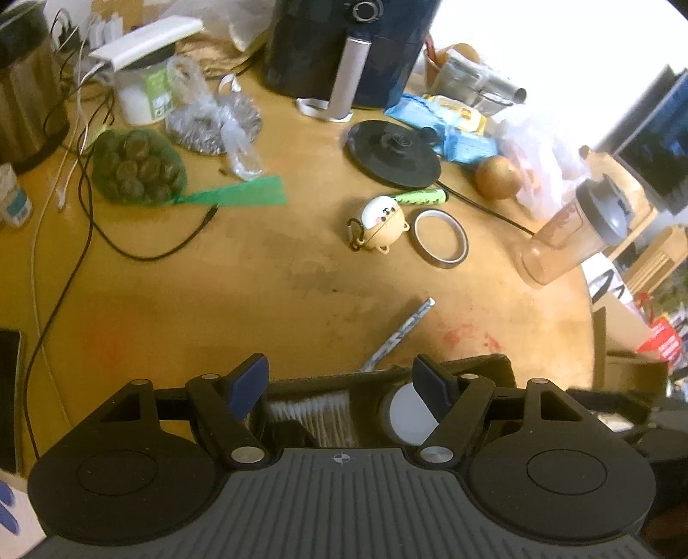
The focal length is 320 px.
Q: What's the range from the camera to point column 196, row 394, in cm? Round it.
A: Around 9 centimetres.
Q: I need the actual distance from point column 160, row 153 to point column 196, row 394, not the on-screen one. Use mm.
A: Around 312 millimetres.
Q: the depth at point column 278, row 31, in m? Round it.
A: Around 0.35 metres.
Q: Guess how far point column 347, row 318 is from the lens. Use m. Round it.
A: Around 0.30 metres.
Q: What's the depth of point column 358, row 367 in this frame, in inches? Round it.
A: Around 11 inches.
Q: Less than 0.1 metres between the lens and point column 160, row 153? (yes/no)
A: No.
